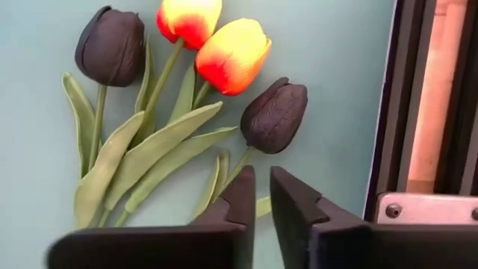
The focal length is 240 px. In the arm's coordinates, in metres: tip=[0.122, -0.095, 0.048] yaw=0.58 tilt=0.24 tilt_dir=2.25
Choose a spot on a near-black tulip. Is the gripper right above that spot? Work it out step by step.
Near-black tulip: at (272, 116)
Spot straight below the gripper: (262, 155)
Gap right in the image ≈ 0.005 m
Gap up in the image ≈ 0.024 m
Image right, in the arm's axes = (cos(yaw), sin(yaw)) = (cos(0.58), sin(0.58)) = (0.836, 0.548)
Image up, in the arm's axes = (-sin(yaw), cos(yaw)) = (-0.548, 0.836)
Move = gap right * image right + gap up * image up = 0.005 * (0.836, 0.548) + 0.024 * (-0.548, 0.836) = (-0.009, 0.023) m
Target = tip + move = (0.122, -0.095) + (-0.009, 0.023) = (0.113, -0.072) m
Distance to move = sqrt((-0.009)^2 + 0.023^2) = 0.025 m
Lined up (within 0.02 m)? 0.025 >= 0.02, so no
